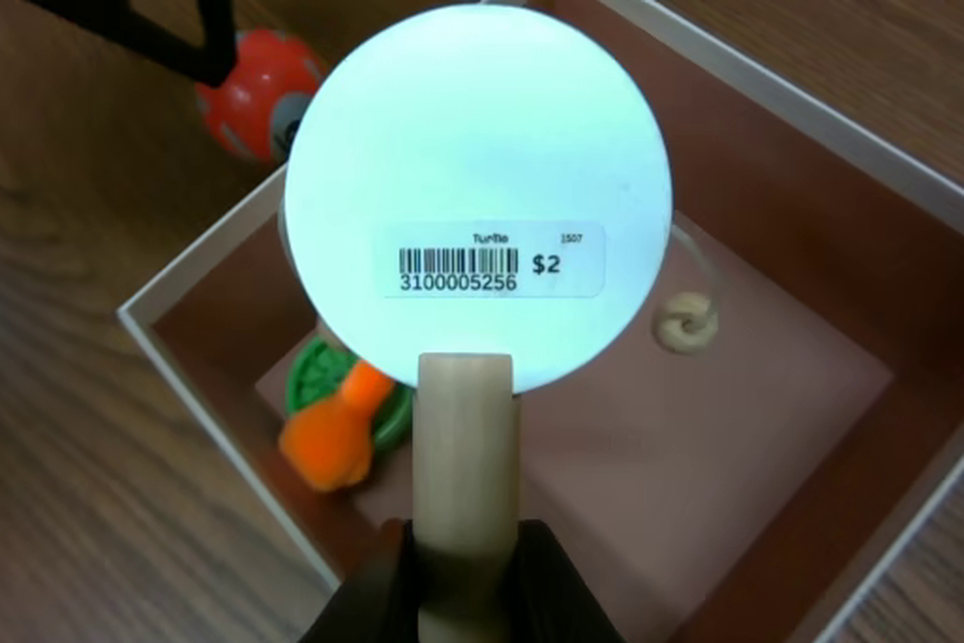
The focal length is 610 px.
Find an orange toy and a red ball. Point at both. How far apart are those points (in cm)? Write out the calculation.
Orange toy: at (325, 441), depth ≈ 20.7 cm
Red ball: at (254, 109), depth ≈ 26.0 cm
Gap in the image plane ≈ 14.0 cm
Depth gap = 26.0 - 20.7 = 5.3 cm
Straight-line distance = √(gap in the image plane² + depth gap²) = √(14.0² + 5.3²) = 15.0 cm
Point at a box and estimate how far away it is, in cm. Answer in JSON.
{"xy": [741, 469], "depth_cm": 23.2}
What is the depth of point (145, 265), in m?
0.29
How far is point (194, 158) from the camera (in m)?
0.31
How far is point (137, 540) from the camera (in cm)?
24.9
